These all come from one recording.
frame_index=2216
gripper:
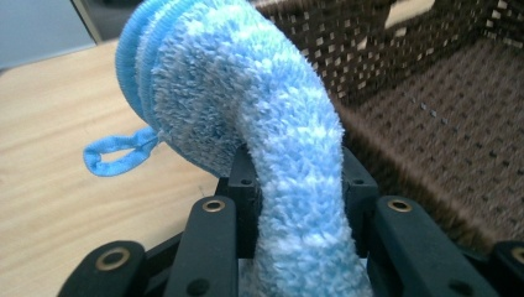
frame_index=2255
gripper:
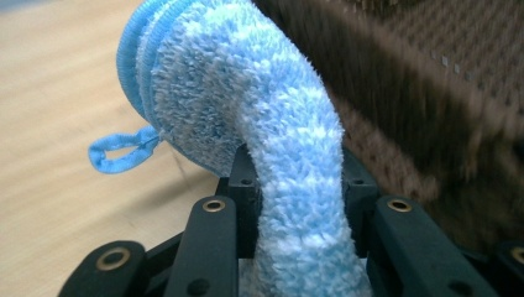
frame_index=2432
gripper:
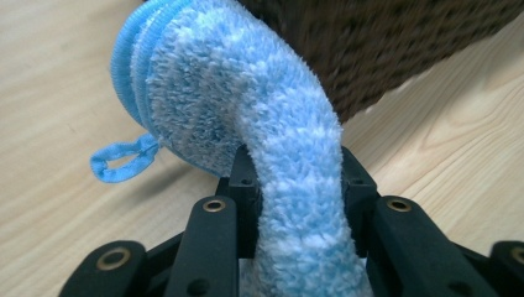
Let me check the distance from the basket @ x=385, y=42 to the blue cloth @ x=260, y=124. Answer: 3.7 inches
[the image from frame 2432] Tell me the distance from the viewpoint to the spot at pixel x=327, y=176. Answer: 2.9 inches
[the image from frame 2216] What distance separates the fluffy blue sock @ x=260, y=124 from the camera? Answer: 3.0 inches
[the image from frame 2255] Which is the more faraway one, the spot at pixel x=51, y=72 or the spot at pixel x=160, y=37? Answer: the spot at pixel x=51, y=72
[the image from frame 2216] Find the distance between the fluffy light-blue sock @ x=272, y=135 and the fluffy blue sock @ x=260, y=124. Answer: 0.2 inches
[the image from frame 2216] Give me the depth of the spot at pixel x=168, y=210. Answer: 8.3 inches
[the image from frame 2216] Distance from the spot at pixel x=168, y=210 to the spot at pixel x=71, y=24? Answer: 54.6 inches
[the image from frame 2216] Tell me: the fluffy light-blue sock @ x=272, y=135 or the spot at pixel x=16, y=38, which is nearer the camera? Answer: the fluffy light-blue sock @ x=272, y=135
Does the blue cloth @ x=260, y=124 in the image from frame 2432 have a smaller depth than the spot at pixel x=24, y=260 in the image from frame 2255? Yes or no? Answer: yes
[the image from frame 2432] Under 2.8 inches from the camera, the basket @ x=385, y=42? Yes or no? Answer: no
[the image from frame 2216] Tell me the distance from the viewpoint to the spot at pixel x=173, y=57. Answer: 3.3 inches
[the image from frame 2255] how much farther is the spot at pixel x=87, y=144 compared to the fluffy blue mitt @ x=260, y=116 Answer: 4.7 inches
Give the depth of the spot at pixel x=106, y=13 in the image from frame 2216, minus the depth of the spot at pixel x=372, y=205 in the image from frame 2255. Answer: 57.2 inches
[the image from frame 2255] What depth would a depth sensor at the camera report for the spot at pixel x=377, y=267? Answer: 2.8 inches
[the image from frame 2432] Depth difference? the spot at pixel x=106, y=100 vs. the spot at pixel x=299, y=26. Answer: 4.9 inches
